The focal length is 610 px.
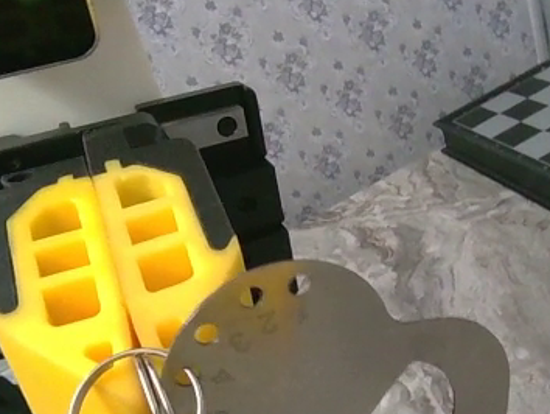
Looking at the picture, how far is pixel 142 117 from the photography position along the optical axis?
16.4 centimetres

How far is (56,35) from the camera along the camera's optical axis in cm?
14.6

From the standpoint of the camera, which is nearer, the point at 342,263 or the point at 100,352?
the point at 100,352

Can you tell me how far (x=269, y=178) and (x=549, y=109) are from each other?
0.595 m

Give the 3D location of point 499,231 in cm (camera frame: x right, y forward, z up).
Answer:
(22.8, 60.5, -2.4)

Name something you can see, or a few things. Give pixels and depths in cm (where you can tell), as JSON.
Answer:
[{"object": "keyring", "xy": [157, 408]}, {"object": "flat steel tag", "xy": [316, 385], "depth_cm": 10.4}]

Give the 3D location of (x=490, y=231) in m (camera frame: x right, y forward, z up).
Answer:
(0.220, 0.611, -0.025)

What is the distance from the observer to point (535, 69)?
77.9 centimetres

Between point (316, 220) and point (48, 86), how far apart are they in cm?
62.3

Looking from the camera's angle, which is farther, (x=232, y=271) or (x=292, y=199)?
(x=292, y=199)

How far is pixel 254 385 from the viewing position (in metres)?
0.103

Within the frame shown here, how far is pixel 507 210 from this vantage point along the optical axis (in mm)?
626

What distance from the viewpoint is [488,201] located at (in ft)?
2.144

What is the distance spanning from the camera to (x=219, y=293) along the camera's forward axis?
0.104 metres

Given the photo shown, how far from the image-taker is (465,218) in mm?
647

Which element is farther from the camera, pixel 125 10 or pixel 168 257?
pixel 125 10

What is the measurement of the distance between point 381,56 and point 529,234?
0.323 m

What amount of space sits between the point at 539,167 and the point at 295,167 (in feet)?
1.042
